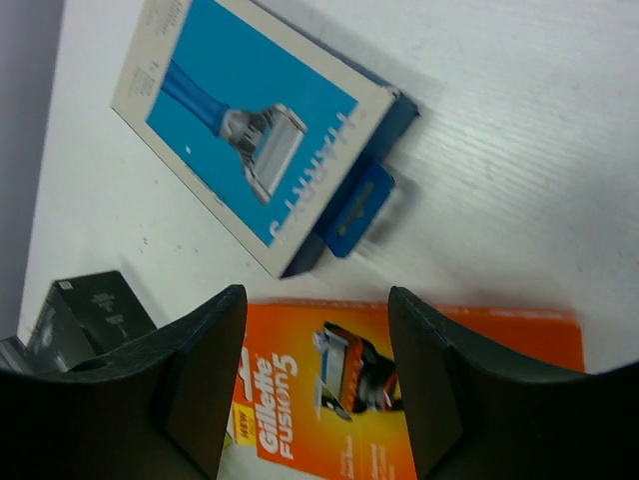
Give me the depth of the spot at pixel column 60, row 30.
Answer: About 40.5 centimetres.
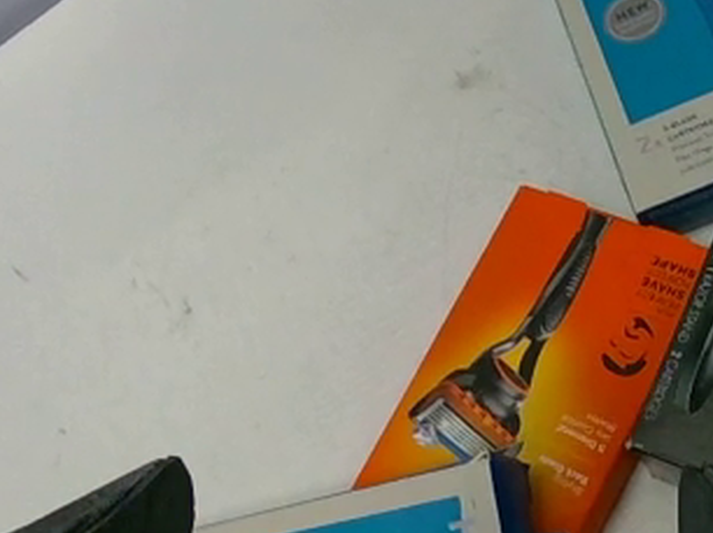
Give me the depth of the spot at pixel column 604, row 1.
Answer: About 42.3 centimetres.
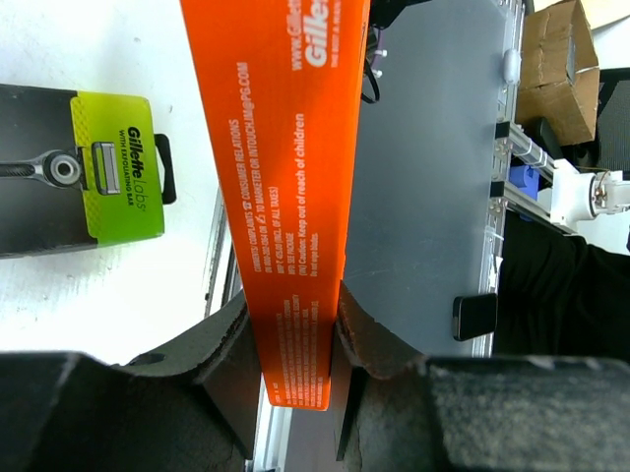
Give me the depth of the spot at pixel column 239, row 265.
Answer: About 9.0 centimetres.
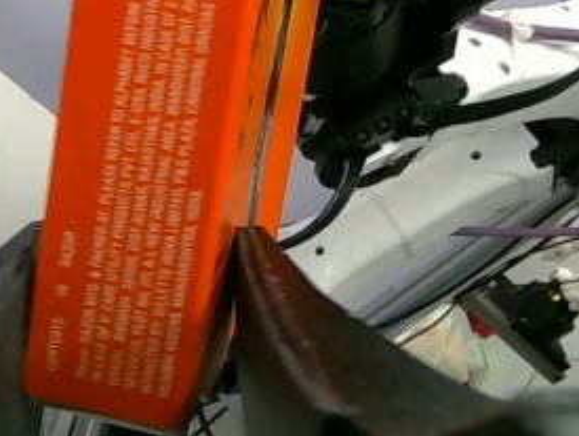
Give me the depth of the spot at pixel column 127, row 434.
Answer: About 58.2 centimetres.
